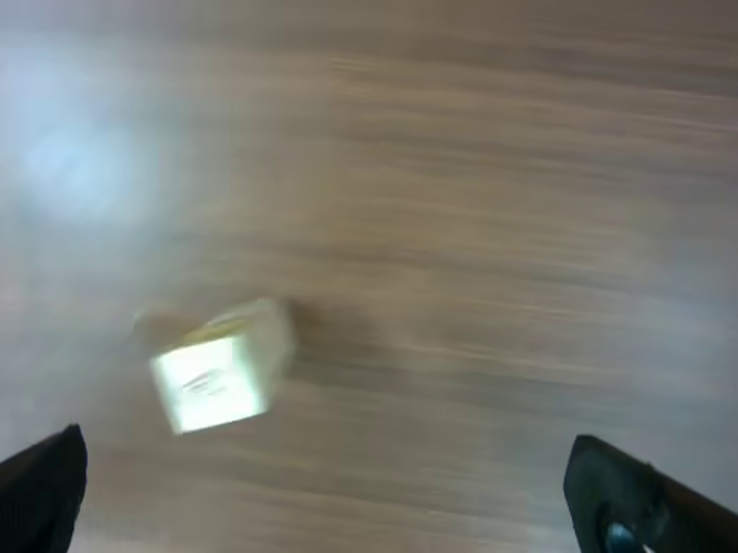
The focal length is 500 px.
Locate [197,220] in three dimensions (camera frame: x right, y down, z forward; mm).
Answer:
(-90, -29, 255)

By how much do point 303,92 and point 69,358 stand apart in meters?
0.192

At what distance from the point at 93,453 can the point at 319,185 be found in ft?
0.648

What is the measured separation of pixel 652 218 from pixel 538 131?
7.3cm

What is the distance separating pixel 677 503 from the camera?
0.233 feet

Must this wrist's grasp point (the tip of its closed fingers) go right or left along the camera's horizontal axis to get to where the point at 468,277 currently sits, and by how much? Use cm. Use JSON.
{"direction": "right", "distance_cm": 5.9}

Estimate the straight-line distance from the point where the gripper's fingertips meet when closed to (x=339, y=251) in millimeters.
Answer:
172

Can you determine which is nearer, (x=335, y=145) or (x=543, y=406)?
(x=335, y=145)

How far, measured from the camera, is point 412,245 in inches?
10.24

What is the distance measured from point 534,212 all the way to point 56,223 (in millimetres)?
251

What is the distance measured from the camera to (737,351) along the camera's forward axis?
0.272 meters

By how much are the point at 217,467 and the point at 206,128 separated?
18.5cm

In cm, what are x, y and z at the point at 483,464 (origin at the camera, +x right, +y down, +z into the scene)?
(6.1, 10.2, 27.7)

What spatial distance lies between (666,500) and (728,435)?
0.259m

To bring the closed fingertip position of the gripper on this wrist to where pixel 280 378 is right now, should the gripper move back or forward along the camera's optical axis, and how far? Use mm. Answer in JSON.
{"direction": "forward", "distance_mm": 172}

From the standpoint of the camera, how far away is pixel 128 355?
0.861ft

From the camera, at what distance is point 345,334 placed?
10.43 inches

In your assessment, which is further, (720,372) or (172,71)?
(720,372)

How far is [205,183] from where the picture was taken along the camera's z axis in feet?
0.828

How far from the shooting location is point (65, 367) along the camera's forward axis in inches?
10.32

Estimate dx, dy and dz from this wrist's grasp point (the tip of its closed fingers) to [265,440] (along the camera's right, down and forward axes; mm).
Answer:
(-49, 56, 176)

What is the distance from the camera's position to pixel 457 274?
0.862 ft

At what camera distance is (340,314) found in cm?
26.3

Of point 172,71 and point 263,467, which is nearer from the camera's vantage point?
point 172,71

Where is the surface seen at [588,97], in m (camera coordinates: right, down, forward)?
(0.107, -0.088, 0.253)
